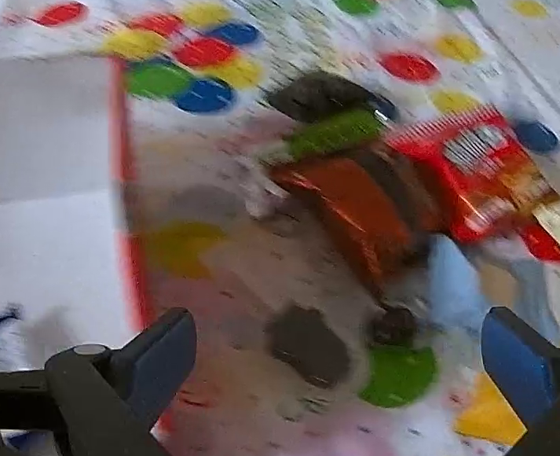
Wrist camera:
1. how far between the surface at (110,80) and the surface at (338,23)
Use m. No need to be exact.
approx. 0.28 meters
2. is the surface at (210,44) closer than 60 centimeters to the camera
yes
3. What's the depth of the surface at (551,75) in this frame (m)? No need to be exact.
approx. 0.50 meters
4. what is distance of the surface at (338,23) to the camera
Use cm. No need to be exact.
approx. 51 centimeters
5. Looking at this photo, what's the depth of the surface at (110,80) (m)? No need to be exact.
approx. 0.28 meters
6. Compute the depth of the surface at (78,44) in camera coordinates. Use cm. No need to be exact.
approx. 46 centimeters
